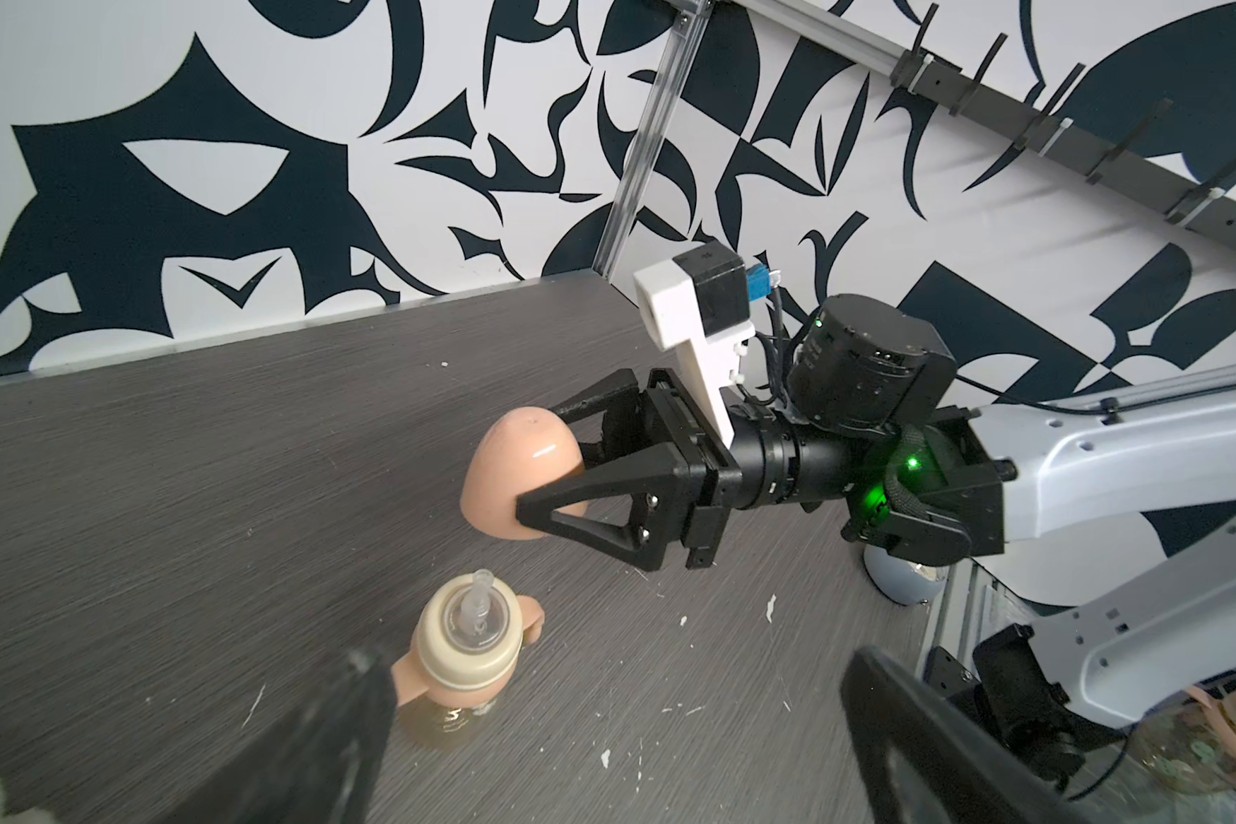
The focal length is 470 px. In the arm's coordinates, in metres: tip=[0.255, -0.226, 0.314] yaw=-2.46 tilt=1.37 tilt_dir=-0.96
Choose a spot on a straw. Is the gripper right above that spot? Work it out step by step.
Straw: pixel (480, 586)
Going straight down, the gripper lands: below the picture
Gap right in the picture ≈ -0.021 m
Gap up in the picture ≈ 0.104 m
Picture right, in the arm's axes = (cos(yaw), sin(yaw)) = (cos(-2.46), sin(-2.46)) = (-0.777, -0.630)
Picture up, in the arm's axes = (-sin(yaw), cos(yaw)) = (0.630, -0.777)
Move = gap right * picture right + gap up * picture up = -0.021 * (-0.777, -0.630) + 0.104 * (0.630, -0.777) = (0.082, -0.068) m
Goal = tip + move = (0.255, -0.226) + (0.082, -0.068) = (0.337, -0.294) m
Length of the move = sqrt(0.082^2 + (-0.068)^2) = 0.107 m
Lined up (within 0.02 m)? 0.107 >= 0.02, so no
